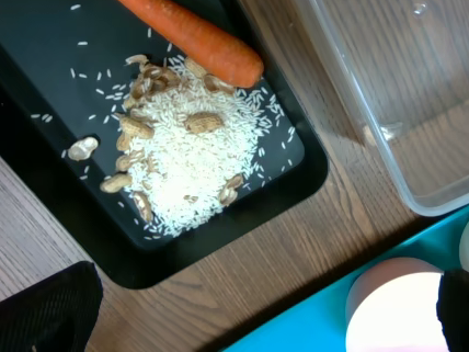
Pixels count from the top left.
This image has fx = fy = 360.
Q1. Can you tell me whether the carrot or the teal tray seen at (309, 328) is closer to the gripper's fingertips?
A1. the carrot

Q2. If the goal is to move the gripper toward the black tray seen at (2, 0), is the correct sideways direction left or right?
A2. left

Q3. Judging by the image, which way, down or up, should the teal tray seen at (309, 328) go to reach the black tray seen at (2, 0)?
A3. up

